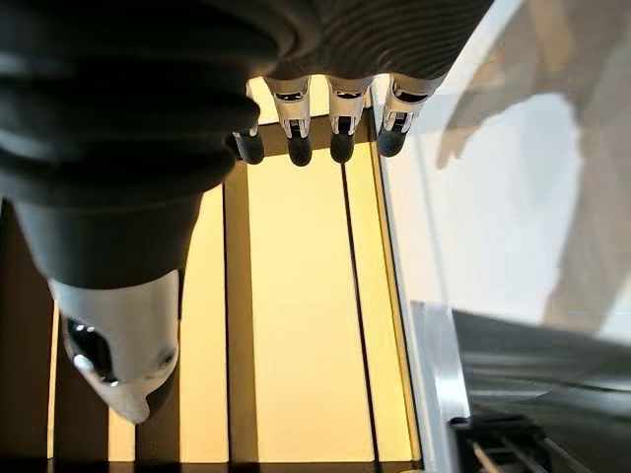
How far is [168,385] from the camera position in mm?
86

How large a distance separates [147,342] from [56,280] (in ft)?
0.077

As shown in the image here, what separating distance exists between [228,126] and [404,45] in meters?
0.051

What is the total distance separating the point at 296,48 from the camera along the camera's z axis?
0.215 feet

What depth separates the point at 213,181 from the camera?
0.064 m

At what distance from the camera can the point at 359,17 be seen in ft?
0.221

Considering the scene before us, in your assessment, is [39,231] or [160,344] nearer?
[39,231]

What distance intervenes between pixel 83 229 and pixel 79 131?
1.7 cm

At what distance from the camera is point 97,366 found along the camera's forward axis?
0.072 metres

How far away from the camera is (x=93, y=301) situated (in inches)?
2.55

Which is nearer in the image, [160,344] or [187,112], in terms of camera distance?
[187,112]

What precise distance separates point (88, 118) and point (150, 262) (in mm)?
28

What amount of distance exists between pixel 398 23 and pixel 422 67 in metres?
0.020

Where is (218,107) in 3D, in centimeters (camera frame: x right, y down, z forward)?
(-1.5, -2.7, 5.8)

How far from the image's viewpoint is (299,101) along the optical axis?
0.454 ft

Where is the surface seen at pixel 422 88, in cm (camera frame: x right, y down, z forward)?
(3.8, -5.2, 9.9)

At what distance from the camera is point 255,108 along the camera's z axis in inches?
2.60

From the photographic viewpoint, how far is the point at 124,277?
6.4cm

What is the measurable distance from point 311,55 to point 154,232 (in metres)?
0.056

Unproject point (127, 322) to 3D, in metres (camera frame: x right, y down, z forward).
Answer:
(-0.039, 0.016, 0.070)

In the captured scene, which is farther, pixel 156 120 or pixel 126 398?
pixel 126 398
